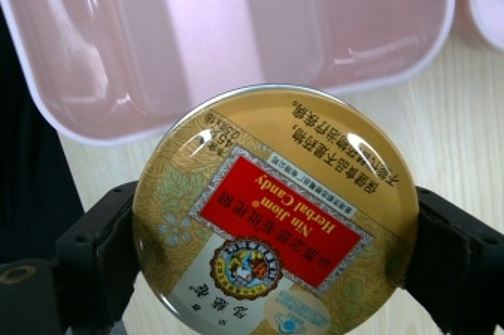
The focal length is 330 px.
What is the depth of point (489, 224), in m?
0.275
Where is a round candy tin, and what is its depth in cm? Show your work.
Pixel: (275, 200)
Opposite edges: (177, 316), (371, 123)
Span in pixels = sqrt((371 - 177)^2 + (316 - 123)^2) = 274 px
True span: about 6.2 cm
Depth = focal length * true span / span in pixels = 330 * 6.2 / 274 = 7.5 cm
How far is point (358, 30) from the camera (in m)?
0.238
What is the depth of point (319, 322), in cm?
7.7
